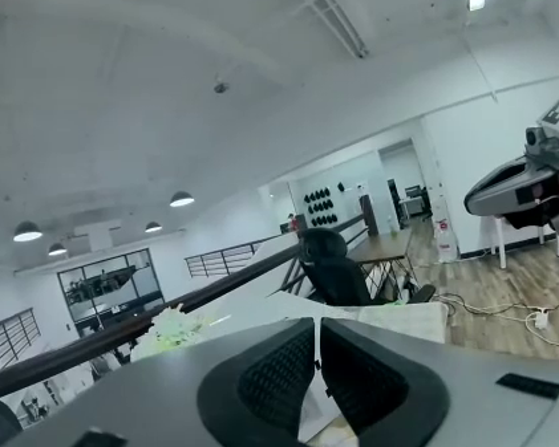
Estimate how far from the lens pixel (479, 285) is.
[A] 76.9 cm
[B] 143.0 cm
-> B
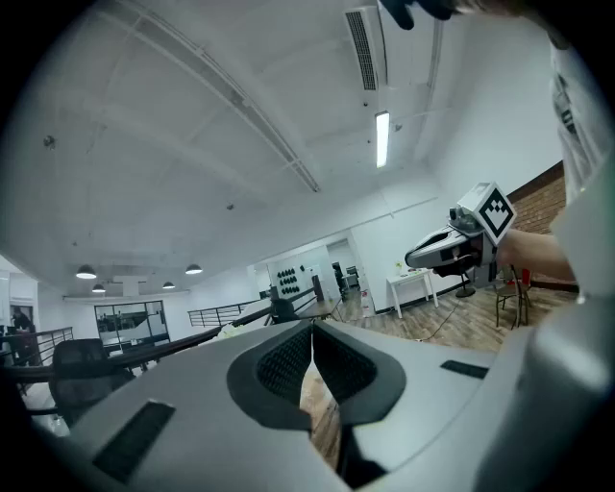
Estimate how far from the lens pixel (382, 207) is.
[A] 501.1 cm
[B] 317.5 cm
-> B
